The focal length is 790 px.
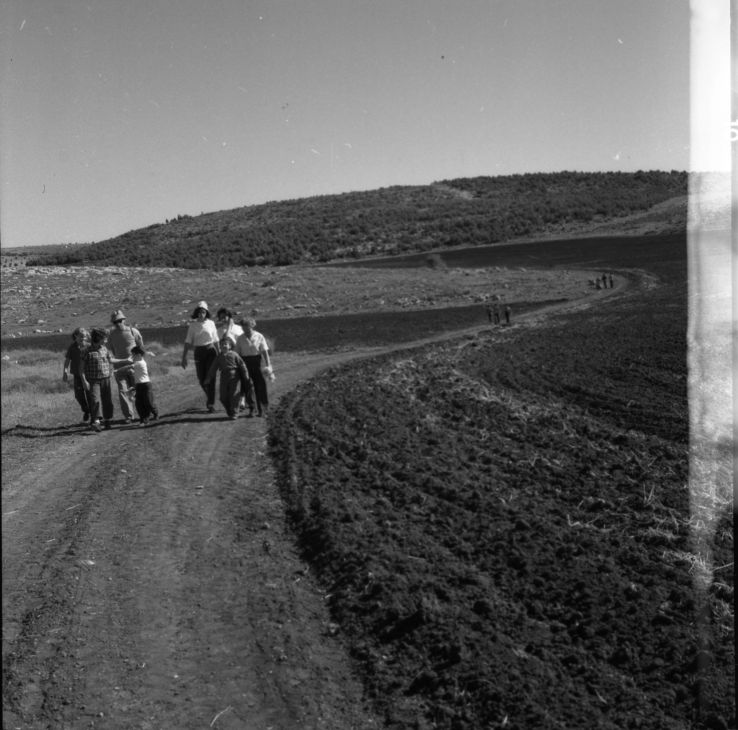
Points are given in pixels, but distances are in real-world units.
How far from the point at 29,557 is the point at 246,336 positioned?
6.18 metres

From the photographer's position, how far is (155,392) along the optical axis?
15.5 meters

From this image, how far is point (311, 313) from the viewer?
39.9 metres

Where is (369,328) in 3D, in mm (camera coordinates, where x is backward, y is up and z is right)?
(-29406, 1341, 0)

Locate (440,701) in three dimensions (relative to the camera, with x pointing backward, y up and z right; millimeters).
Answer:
(-4371, -1864, 395)

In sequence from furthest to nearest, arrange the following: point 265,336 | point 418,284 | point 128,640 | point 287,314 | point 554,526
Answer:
1. point 418,284
2. point 287,314
3. point 265,336
4. point 554,526
5. point 128,640

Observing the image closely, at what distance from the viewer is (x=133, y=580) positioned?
5.88 meters

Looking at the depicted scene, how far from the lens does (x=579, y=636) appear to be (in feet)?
16.6

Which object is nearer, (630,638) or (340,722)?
(340,722)

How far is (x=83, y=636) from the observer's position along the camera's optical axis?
198 inches

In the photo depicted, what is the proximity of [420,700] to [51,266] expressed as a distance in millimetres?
50806

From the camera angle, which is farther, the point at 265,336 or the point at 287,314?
the point at 287,314

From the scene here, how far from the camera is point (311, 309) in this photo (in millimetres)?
41031

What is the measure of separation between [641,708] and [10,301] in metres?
37.3

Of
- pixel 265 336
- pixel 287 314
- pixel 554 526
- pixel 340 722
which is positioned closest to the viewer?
pixel 340 722

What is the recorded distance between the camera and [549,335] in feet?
76.0

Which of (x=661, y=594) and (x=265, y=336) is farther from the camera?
(x=265, y=336)

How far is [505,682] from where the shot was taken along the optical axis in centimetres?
452

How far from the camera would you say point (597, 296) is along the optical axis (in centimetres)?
3806

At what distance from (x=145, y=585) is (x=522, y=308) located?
30.9 meters

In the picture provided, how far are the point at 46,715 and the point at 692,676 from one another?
3606 millimetres

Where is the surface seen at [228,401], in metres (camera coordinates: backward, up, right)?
(-11.69, -0.54, -2.07)

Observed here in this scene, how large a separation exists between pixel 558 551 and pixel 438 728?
8.33 feet
